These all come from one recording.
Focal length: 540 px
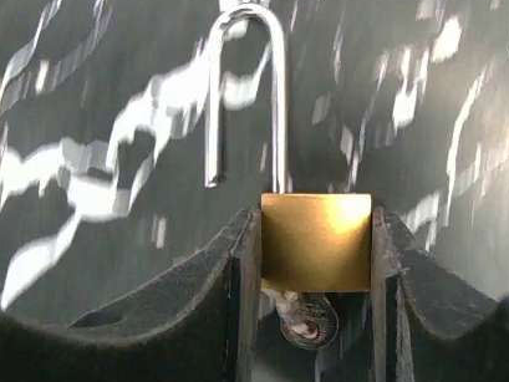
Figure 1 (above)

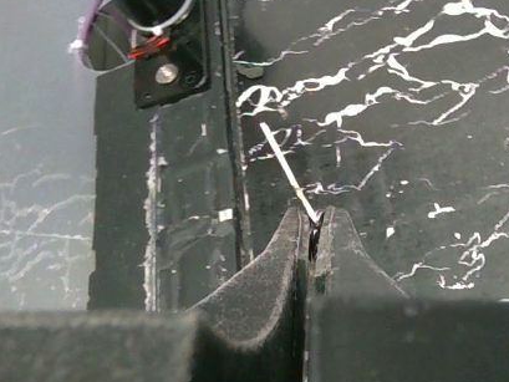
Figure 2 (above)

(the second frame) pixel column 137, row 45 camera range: 503 mm
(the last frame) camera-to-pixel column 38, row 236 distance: 473 mm
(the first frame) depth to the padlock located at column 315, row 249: 141 mm
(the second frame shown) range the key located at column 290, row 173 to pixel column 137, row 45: 212 mm
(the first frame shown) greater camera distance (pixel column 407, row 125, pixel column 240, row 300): pixel column 407, row 125
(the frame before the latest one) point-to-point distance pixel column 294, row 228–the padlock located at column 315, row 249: 8 mm
